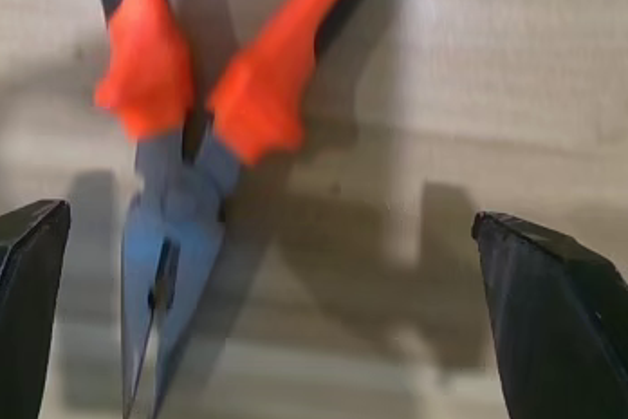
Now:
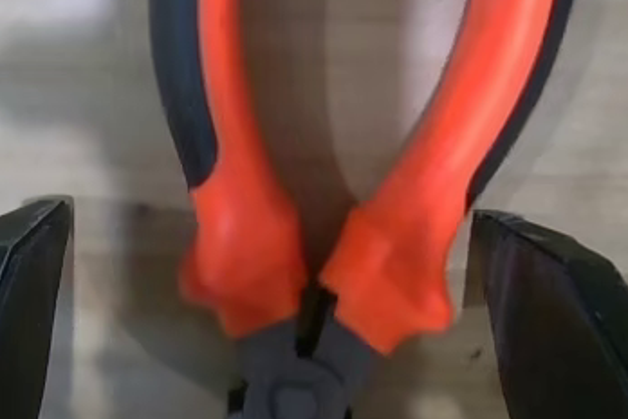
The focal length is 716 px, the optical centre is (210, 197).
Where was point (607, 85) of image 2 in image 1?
out of view
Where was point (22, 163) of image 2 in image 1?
out of view
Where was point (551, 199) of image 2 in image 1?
[399, 62]
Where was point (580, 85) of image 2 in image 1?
out of view
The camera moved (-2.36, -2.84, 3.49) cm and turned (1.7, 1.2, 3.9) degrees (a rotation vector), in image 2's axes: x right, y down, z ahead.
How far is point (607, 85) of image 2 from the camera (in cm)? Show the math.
Match in image 1: out of view, so can't triangulate
Estimated depth ≈ 12.1 cm
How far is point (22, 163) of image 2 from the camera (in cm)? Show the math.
Match in image 1: out of view, so can't triangulate
Estimated depth ≈ 12.9 cm
